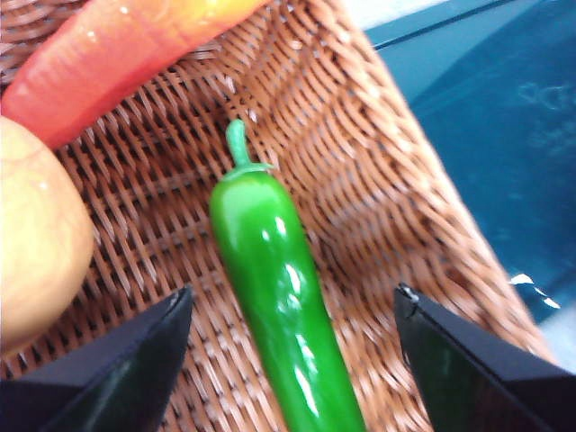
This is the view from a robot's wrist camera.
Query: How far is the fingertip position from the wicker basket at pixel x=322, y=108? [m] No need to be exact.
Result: 0.07 m.
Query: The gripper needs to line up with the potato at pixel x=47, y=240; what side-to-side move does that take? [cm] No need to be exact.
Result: Left: 7 cm.
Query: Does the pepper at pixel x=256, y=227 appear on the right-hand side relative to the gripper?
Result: No.
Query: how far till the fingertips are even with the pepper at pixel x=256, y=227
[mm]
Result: 17 mm.
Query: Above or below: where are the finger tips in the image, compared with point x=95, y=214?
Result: Below.
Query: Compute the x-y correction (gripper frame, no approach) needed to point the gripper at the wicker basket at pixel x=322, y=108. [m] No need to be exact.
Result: Right: 0.01 m, then up: 0.06 m.
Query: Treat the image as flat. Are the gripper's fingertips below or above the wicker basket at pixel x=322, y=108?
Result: Below.
